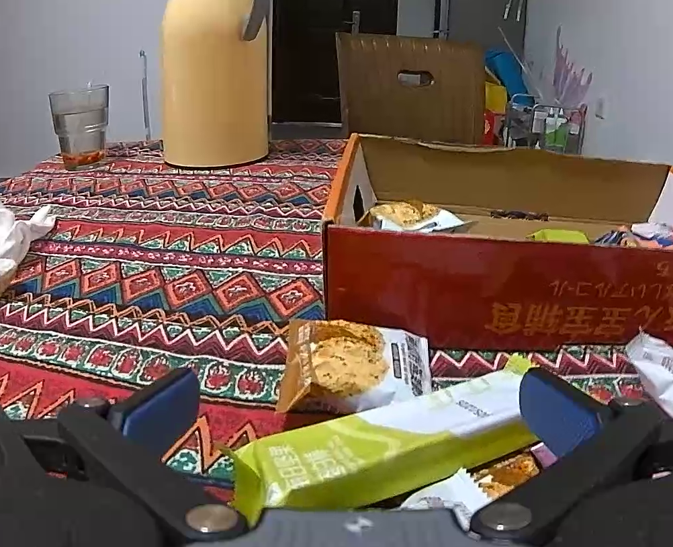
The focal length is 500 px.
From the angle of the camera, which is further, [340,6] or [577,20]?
[340,6]

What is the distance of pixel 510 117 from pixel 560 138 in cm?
39.0

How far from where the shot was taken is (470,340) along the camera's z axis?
266mm

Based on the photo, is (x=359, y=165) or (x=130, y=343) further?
(x=359, y=165)

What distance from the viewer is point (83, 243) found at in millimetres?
385

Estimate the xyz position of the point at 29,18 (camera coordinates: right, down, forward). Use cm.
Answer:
(-191.6, -152.8, 237.4)

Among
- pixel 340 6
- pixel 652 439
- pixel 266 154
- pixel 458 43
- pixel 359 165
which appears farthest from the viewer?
pixel 340 6

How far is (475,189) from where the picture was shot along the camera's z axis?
0.45 m

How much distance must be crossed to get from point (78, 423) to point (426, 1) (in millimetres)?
4915

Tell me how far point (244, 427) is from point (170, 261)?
0.18 m

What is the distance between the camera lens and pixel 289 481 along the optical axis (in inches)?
6.05

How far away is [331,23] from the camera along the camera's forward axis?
14.316 ft

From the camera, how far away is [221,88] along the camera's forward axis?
0.56 metres

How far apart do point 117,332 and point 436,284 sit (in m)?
0.18

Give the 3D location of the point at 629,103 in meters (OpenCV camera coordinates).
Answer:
(1.053, -0.603, 1.512)

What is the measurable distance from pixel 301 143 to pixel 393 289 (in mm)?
495

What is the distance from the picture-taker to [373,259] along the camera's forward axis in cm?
24.7

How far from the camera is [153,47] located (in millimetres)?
2478

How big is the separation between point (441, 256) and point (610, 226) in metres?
0.30

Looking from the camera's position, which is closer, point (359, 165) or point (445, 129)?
point (359, 165)

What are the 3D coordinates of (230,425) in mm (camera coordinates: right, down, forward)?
(-48, 68, 216)

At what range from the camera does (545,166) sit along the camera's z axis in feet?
1.42

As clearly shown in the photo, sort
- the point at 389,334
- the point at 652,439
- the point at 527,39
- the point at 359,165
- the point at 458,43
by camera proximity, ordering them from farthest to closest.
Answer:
the point at 527,39, the point at 458,43, the point at 359,165, the point at 389,334, the point at 652,439
